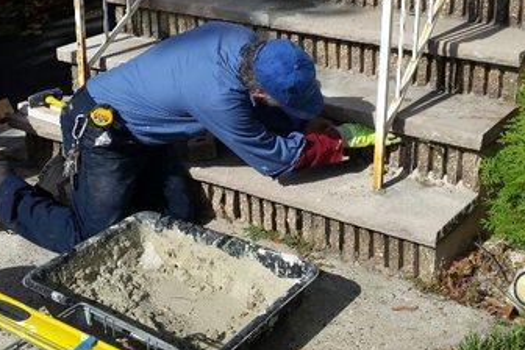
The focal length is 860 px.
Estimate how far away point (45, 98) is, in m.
4.744
